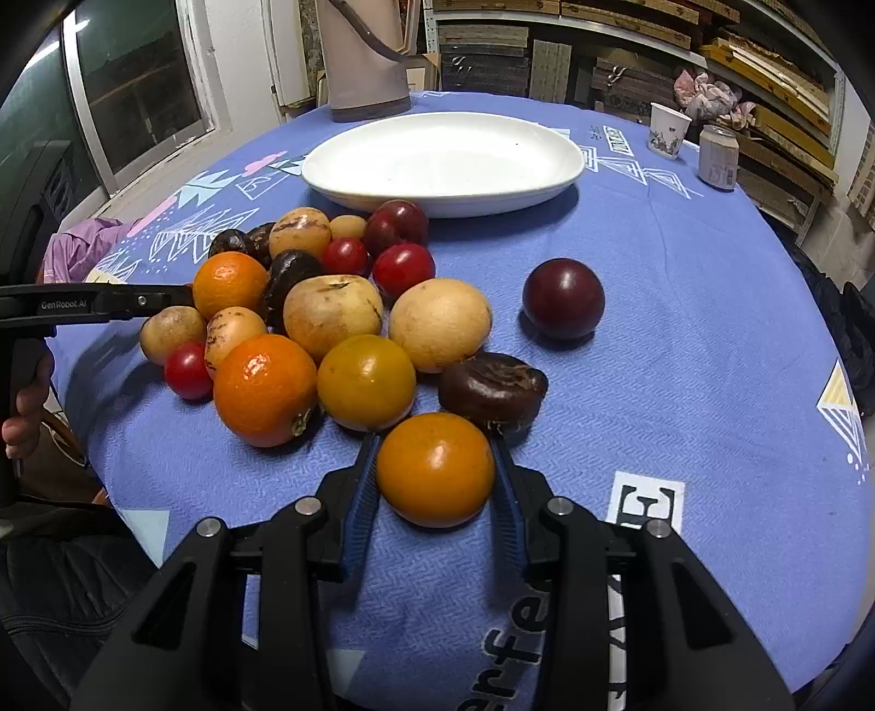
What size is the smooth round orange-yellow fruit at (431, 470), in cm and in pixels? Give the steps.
Real size: about 3.7 cm
Edge pixels: (376, 470), (495, 470)
Size in the image = 495 - 376 = 119 px
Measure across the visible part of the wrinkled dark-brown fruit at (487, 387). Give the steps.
Real size: about 3.5 cm
Edge pixels: (448, 366), (537, 414)
Size in the image = sqrt((537 - 448)^2 + (414 - 366)^2) = 101 px
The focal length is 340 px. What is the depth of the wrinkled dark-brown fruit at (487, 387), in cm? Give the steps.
Depth = focal length * real size / size in the image = 340 * 3.5 / 101 = 11.8 cm
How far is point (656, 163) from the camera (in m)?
0.34
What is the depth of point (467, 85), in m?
1.13
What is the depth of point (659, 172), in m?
0.32
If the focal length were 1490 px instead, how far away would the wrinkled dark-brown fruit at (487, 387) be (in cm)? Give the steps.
Depth = focal length * real size / size in the image = 1490 * 3.5 / 101 = 51.6 cm
